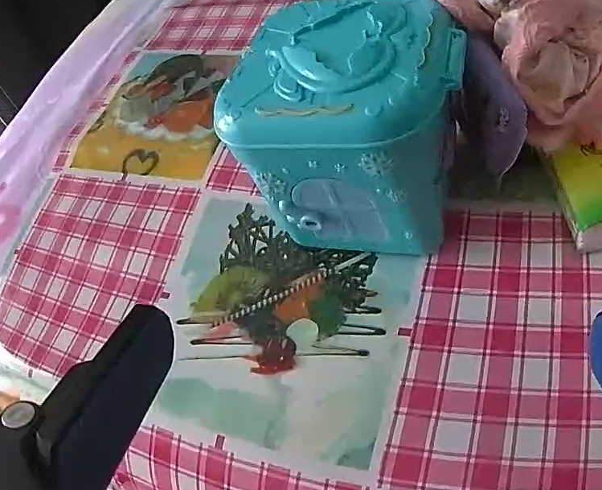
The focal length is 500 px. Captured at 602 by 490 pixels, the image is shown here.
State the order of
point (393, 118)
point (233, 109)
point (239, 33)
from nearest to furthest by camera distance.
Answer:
point (393, 118) < point (233, 109) < point (239, 33)

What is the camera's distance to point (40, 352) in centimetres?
23.4

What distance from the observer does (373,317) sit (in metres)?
0.194

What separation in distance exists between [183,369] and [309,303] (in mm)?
62

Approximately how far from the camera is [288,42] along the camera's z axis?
0.167 m

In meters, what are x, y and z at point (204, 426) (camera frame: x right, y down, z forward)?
(-0.040, 0.073, 0.186)

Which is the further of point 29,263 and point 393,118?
point 29,263

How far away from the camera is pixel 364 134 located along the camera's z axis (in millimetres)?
139

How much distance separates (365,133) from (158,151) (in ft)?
0.599

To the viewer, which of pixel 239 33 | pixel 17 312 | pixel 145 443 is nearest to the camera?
pixel 145 443

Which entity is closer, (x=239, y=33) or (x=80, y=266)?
(x=80, y=266)

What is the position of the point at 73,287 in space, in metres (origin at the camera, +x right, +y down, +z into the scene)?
(-0.126, 0.027, 0.252)

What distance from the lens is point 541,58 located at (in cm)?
14.7

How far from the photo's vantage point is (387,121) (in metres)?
0.136

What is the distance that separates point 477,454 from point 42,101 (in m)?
0.414

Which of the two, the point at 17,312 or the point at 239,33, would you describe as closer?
the point at 17,312

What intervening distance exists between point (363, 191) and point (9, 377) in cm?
21.9

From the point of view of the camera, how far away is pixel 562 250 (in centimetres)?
18.1

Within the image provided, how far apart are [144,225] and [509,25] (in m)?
0.204

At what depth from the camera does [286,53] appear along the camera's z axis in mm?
161

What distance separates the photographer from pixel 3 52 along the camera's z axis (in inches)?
23.15

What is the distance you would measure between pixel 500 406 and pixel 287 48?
5.69 inches

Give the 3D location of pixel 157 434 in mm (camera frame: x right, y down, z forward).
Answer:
(-61, 80, 191)
